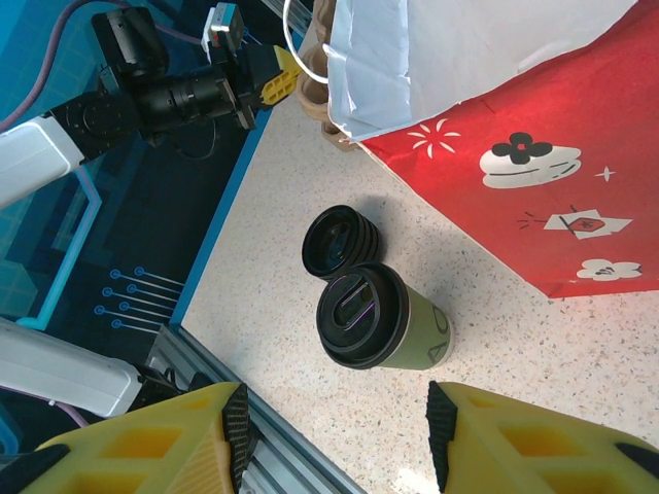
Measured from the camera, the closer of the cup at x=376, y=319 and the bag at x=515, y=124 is the bag.
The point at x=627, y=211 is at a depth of 19 centimetres.
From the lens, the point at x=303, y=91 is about 48 centimetres away.
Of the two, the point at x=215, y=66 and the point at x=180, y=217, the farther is the point at x=180, y=217.
